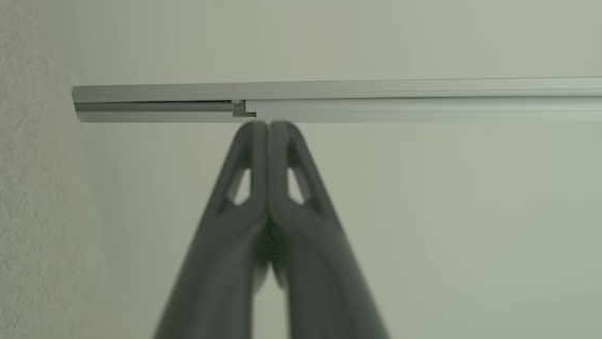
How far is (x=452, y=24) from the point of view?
708 mm

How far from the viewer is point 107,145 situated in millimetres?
801

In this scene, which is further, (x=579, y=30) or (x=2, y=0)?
(x=579, y=30)

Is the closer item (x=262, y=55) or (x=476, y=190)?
(x=262, y=55)

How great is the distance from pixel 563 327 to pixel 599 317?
68 mm

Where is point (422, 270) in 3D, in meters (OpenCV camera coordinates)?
(0.216, 0.175, 0.956)

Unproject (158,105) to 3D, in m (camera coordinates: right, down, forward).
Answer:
(-0.214, -0.097, 0.767)

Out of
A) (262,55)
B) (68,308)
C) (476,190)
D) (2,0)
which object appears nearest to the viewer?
(2,0)

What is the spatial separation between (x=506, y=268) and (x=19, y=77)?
874 mm

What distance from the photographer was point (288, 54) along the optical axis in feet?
2.365

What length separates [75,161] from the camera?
1.394 ft

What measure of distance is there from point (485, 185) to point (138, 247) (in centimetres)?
59.6

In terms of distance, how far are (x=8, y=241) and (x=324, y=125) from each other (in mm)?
540

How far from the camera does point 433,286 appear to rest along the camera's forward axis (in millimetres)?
980

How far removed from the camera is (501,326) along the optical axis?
1043 mm

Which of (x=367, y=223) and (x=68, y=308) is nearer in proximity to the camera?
(x=68, y=308)

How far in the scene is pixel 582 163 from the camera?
0.840 metres

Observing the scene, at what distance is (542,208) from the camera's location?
886 mm

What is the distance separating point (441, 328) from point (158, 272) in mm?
544

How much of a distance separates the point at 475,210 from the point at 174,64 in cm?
54.4

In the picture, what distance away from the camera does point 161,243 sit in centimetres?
91.0

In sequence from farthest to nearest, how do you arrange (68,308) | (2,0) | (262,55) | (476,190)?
1. (476,190)
2. (262,55)
3. (68,308)
4. (2,0)

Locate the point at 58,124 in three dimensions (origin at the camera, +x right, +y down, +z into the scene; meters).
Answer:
(-0.185, -0.034, 0.385)
